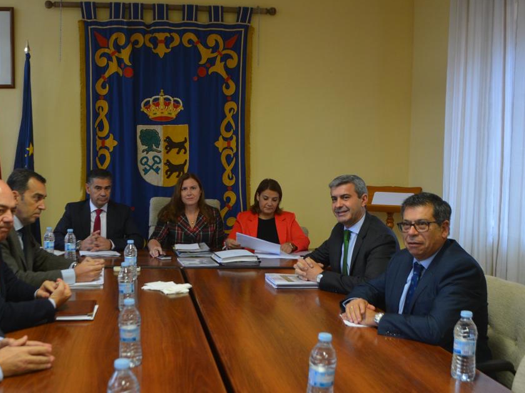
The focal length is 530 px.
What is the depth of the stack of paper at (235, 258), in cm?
341.2
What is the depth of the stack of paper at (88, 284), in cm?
276.4
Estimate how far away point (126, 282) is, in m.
2.420
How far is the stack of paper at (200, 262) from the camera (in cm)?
338.5
